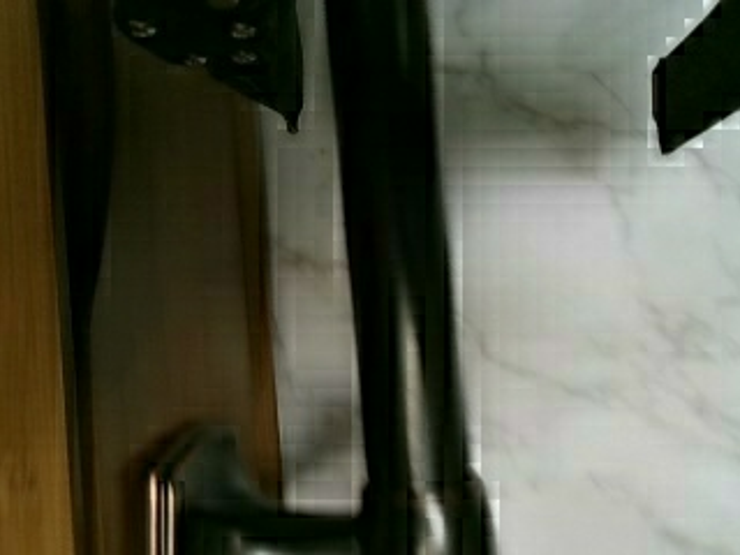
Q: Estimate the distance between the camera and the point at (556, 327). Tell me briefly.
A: Roughly 22.0 centimeters.
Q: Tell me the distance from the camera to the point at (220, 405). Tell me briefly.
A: That's 17.7 centimeters.
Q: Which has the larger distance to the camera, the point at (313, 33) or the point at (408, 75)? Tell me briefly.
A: It's the point at (313, 33).
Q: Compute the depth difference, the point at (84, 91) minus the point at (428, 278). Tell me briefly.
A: I'd say -2.7 centimeters.
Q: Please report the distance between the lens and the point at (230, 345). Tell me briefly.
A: Roughly 18.9 centimeters.
